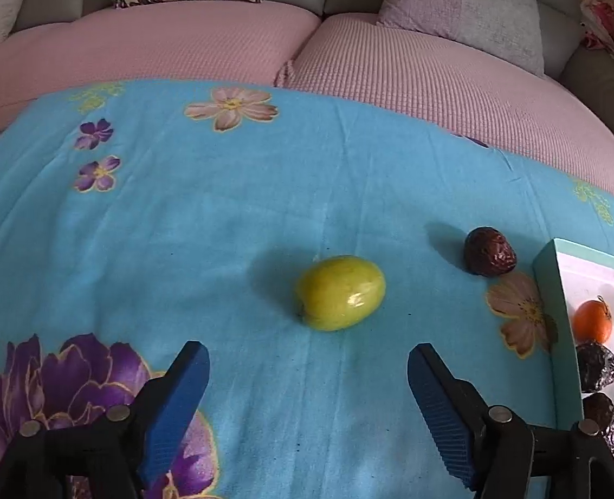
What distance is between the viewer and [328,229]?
22.1cm

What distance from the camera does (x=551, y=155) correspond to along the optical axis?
1.201ft

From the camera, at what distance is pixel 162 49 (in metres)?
0.400

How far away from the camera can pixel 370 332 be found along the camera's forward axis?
0.181 metres

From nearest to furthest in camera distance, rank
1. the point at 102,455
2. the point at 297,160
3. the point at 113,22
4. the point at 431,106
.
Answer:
the point at 102,455
the point at 297,160
the point at 431,106
the point at 113,22

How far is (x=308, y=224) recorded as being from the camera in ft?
0.725

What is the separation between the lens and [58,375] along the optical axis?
0.443 ft

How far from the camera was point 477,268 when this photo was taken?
0.677 ft

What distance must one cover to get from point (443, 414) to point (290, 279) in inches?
5.06

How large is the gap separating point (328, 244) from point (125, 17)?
26.98 inches

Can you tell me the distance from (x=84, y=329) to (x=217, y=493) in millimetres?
115

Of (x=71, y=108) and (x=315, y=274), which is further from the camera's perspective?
(x=71, y=108)

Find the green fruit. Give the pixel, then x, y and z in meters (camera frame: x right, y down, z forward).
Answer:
(340, 291), at (0.017, 0.021, 0.165)

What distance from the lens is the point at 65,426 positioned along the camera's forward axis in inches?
4.72

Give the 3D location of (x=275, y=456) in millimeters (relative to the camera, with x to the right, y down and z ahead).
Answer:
(-15, 97, 134)

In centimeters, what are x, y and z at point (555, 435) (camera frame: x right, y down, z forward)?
(6.7, 4.9, 6.0)

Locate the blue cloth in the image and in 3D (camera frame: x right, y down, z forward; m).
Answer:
[191,210], at (-0.078, -0.027, 0.215)

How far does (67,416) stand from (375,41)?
61.3cm

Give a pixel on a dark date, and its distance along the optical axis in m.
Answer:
(489, 251), 0.199 m

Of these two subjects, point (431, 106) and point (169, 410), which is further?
point (431, 106)
